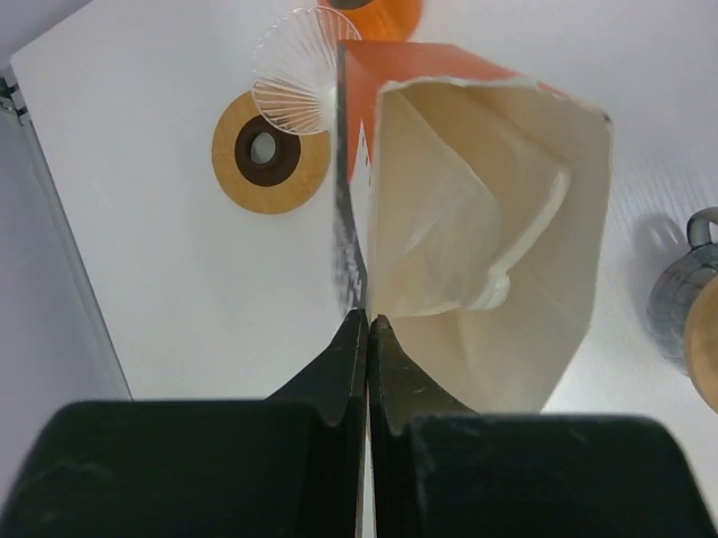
What depth would a depth sensor at the camera report for the surface at (178,395)?
Options: 473 mm | 716 mm

473 mm

The surface at (86,259) — depth?
Options: 1071 mm | 2317 mm | 495 mm | 5010 mm

495 mm

Ranking the surface at (453,18) and the surface at (222,299) by distance from the camera, which comes out farther?
Options: the surface at (222,299) | the surface at (453,18)

the surface at (222,299)

distance camera the surface at (200,47)
Options: 440 mm | 907 mm | 104 mm | 214 mm

440 mm

